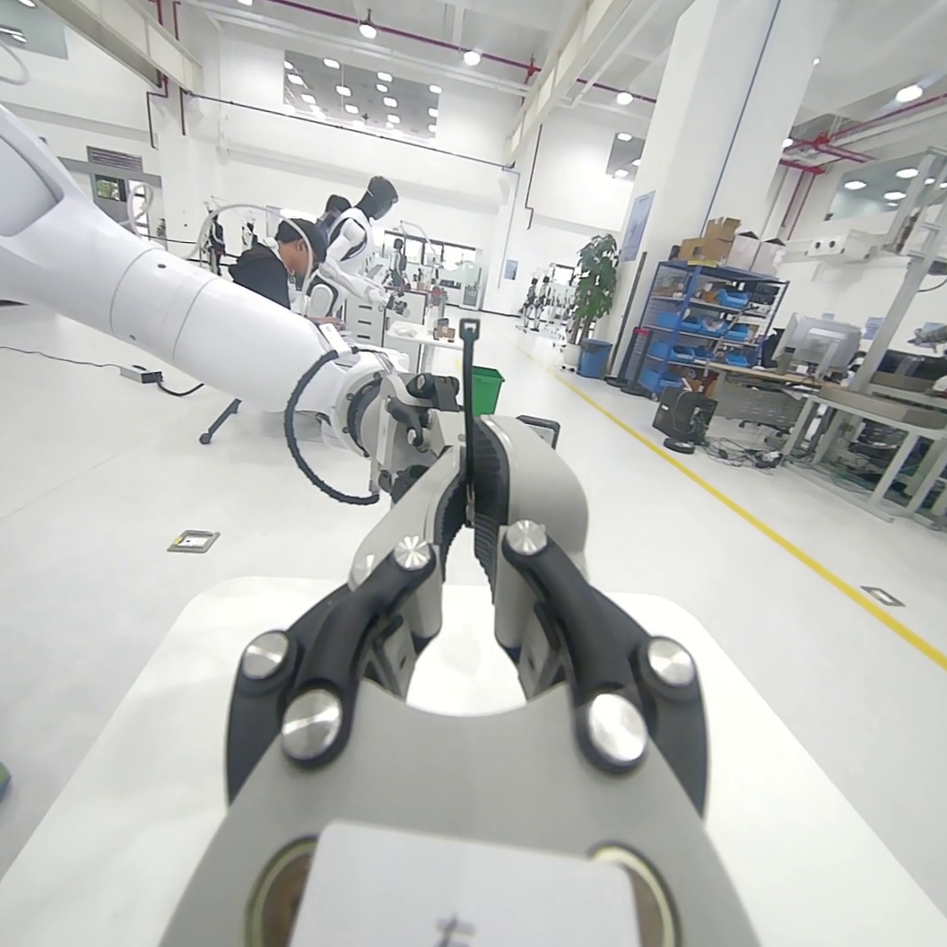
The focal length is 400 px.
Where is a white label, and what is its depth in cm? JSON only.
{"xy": [468, 888], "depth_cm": 4.2}
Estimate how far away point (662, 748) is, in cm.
5.7
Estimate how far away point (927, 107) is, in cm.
455.0
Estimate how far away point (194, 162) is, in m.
5.627
